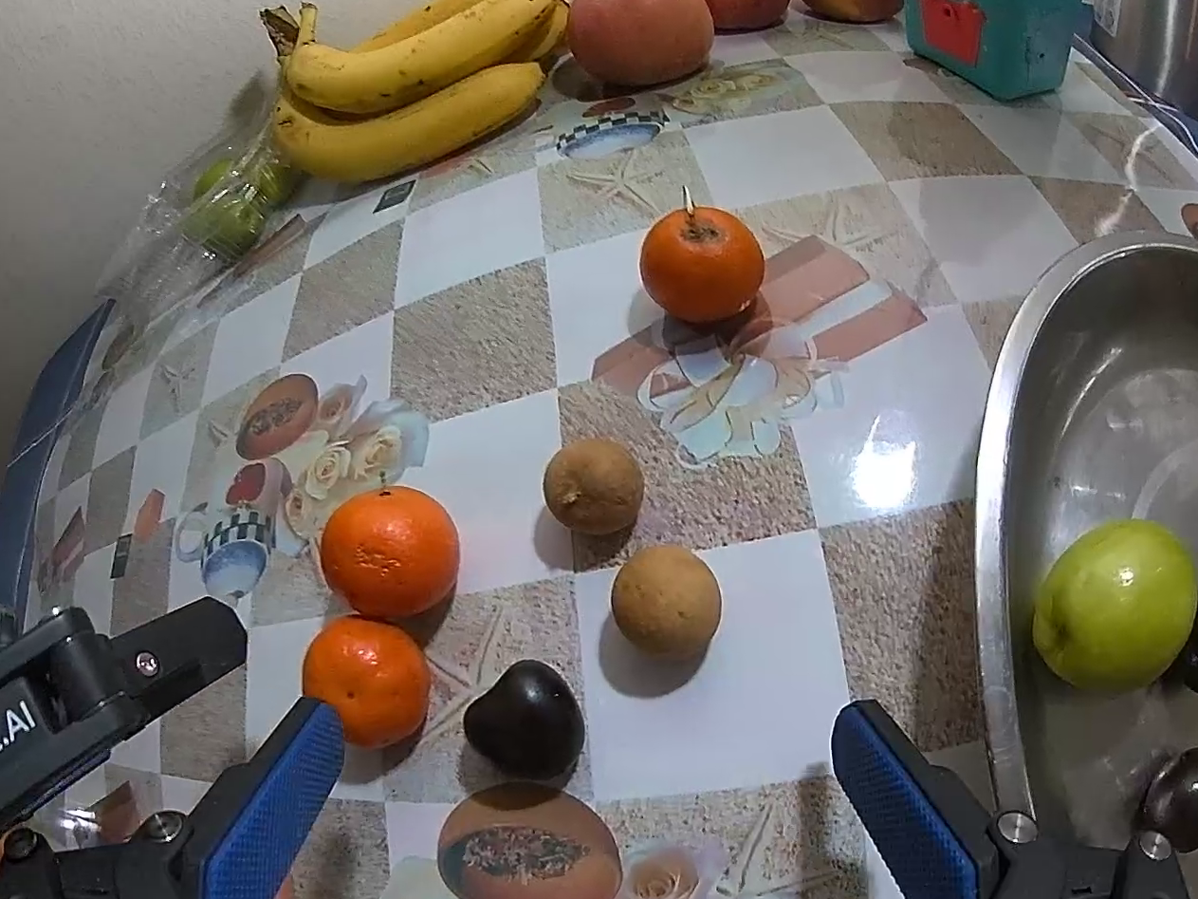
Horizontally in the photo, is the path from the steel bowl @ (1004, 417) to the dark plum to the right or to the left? left
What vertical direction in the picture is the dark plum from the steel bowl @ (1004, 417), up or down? down
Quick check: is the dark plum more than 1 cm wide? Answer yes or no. yes
